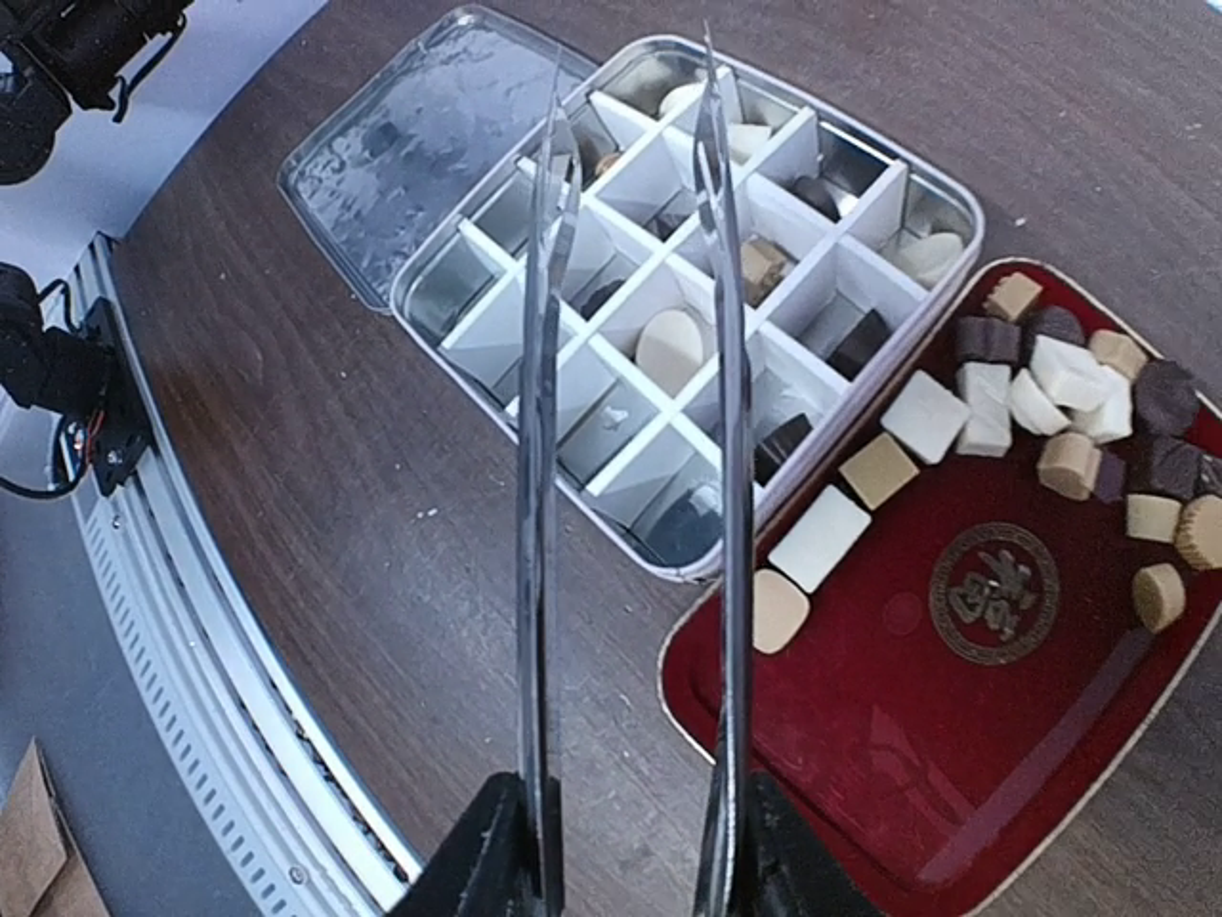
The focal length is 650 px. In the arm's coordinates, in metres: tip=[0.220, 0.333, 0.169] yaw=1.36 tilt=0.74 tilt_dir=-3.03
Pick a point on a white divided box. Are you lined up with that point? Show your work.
White divided box: at (638, 444)
Going straight down, the gripper lands at: (744, 698)
Error right in the picture ≈ -0.026 m
Error up in the picture ≈ 0.091 m
Picture right, in the arm's axes = (cos(yaw), sin(yaw)) = (cos(1.36), sin(1.36)) = (0.209, 0.978)
Picture up, in the arm's axes = (-sin(yaw), cos(yaw)) = (-0.978, 0.209)
Move = error right × picture right + error up × picture up = -0.026 × (0.209, 0.978) + 0.091 × (-0.978, 0.209) = (-0.094, -0.006) m
Target = tip + move = (0.220, 0.333) + (-0.094, -0.006) = (0.126, 0.327) m
Distance to move = √((-0.094)² + (-0.006)²) = 0.094 m
Lined up (within 0.02 m)? 0.094 ≥ 0.02, so no
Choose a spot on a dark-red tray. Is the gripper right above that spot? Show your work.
Dark-red tray: at (936, 744)
Going straight down, the gripper lands at: (744, 698)
Error right in the picture ≈ 0.076 m
Error up in the picture ≈ -0.024 m
Picture right, in the arm's axes = (cos(yaw), sin(yaw)) = (cos(1.36), sin(1.36)) = (0.209, 0.978)
Picture up, in the arm's axes = (-sin(yaw), cos(yaw)) = (-0.978, 0.209)
Move = error right × picture right + error up × picture up = 0.076 × (0.209, 0.978) + (-0.024) × (-0.978, 0.209) = (0.039, 0.069) m
Target = tip + move = (0.220, 0.333) + (0.039, 0.069) = (0.259, 0.402) m
Distance to move = √(0.039² + 0.069²) = 0.079 m
Lined up (within 0.02 m)? 0.079 ≥ 0.02, so no
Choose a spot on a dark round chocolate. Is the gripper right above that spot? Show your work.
Dark round chocolate: at (1165, 392)
Going straight down, the gripper lands at: (744, 698)
Error right in the picture ≈ 0.181 m
Error up in the picture ≈ 0.098 m
Picture right, in the arm's axes = (cos(yaw), sin(yaw)) = (cos(1.36), sin(1.36)) = (0.209, 0.978)
Picture up, in the arm's axes = (-sin(yaw), cos(yaw)) = (-0.978, 0.209)
Move = error right × picture right + error up × picture up = 0.181 × (0.209, 0.978) + 0.098 × (-0.978, 0.209) = (-0.058, 0.197) m
Target = tip + move = (0.220, 0.333) + (-0.058, 0.197) = (0.162, 0.530) m
Distance to move = √((-0.058)² + 0.197²) = 0.205 m
Lined up (within 0.02 m)? 0.205 ≥ 0.02, so no
